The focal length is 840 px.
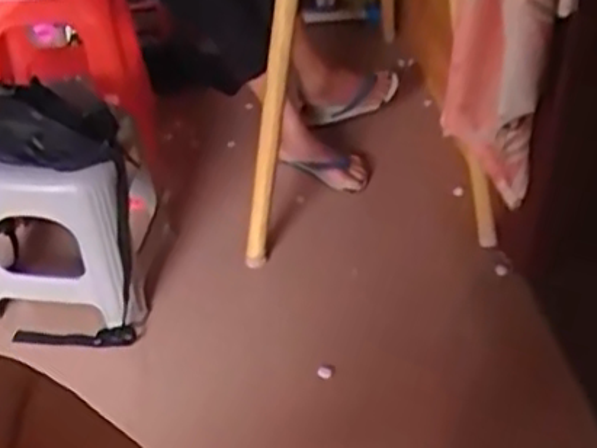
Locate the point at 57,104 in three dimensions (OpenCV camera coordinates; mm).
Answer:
(-384, -191, 1328)

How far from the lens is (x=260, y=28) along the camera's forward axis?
5.175 ft

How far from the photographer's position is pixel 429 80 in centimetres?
207.8

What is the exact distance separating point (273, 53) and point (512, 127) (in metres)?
0.413

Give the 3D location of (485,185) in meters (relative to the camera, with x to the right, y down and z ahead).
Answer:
(0.346, -0.071, 1.562)

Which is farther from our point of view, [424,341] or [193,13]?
[424,341]

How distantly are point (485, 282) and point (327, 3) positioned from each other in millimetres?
1003

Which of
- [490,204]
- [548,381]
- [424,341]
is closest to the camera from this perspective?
[490,204]

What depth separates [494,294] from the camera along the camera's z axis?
5.702 ft

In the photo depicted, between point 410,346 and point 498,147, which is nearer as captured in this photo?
point 498,147

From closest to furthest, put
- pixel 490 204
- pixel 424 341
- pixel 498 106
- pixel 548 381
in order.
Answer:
pixel 498 106 → pixel 490 204 → pixel 548 381 → pixel 424 341

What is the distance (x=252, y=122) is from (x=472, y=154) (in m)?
0.541

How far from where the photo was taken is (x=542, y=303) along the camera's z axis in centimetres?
168.4

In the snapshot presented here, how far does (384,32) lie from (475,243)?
0.755m

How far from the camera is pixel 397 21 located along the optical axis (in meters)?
2.177

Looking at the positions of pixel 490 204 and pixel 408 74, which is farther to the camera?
pixel 408 74

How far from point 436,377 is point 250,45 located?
2.733ft

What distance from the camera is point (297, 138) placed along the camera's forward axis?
6.076 ft

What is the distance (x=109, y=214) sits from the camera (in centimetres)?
134.6

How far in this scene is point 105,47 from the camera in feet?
4.866

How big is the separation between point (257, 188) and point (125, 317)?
0.326 m

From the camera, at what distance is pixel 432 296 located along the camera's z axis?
6.255ft

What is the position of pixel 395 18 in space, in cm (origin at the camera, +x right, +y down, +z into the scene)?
(25.2, -53.4, 219.1)
